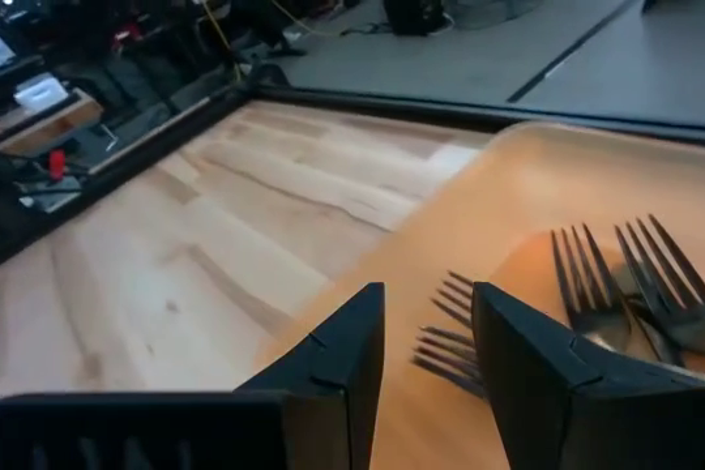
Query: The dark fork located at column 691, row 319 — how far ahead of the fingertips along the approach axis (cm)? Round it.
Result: 6
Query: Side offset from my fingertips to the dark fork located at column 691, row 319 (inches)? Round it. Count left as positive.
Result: -4
